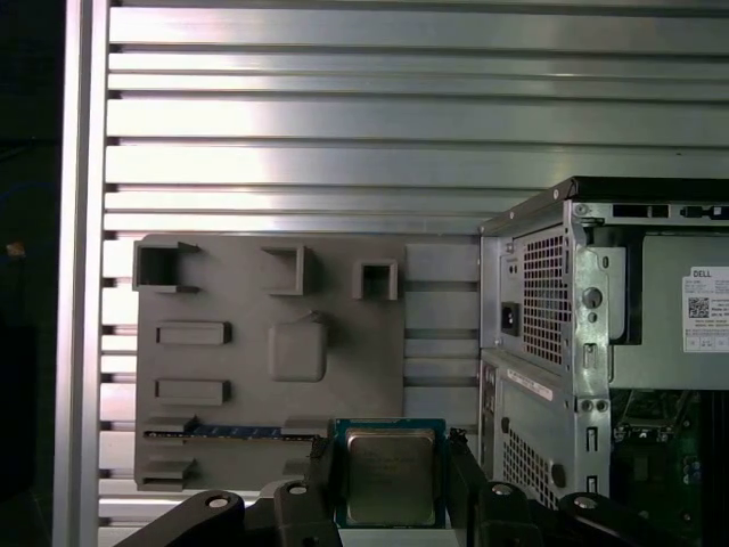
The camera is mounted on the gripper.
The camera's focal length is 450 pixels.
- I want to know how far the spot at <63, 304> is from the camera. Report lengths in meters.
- 0.37 m
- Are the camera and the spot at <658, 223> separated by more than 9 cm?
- yes
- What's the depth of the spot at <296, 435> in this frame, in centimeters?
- 35 cm
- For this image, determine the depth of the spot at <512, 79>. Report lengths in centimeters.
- 38 cm
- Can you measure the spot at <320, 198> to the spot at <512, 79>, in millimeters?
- 194 mm
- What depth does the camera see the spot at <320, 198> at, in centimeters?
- 38 cm
